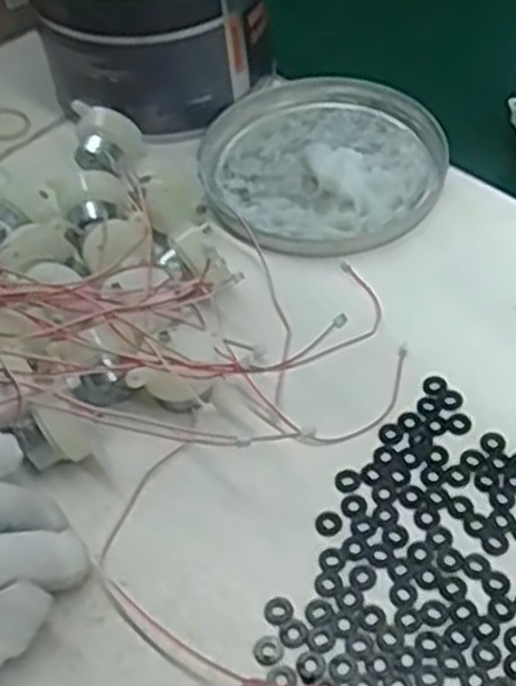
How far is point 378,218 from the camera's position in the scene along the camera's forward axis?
0.456m

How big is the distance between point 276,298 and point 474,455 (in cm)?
12.6

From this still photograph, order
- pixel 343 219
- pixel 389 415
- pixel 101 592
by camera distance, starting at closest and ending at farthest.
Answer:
pixel 101 592, pixel 389 415, pixel 343 219

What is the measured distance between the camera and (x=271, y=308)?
427 millimetres

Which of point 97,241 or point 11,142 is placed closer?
point 97,241

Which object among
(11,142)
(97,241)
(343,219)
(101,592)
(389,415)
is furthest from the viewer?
(11,142)

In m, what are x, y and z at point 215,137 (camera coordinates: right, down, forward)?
(-0.022, -0.112, 0.503)

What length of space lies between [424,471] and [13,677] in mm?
173

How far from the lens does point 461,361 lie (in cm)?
39.1

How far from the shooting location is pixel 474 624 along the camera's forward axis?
0.314 metres

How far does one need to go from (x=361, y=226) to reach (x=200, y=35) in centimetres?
12.8

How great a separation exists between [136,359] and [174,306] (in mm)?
40

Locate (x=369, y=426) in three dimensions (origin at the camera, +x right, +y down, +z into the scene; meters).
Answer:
(0.047, 0.036, 0.373)

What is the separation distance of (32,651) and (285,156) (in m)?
0.289

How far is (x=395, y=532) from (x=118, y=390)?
5.21 inches

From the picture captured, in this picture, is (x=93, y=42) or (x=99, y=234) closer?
(x=99, y=234)

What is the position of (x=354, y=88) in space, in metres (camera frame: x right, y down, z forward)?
(0.057, -0.145, 0.519)

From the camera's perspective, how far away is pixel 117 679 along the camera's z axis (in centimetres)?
31.4

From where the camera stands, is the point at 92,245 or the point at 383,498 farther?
the point at 92,245

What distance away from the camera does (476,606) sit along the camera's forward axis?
0.318 meters

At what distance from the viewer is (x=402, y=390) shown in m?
0.382

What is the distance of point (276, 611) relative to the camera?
324 mm

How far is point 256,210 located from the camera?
1.543 ft
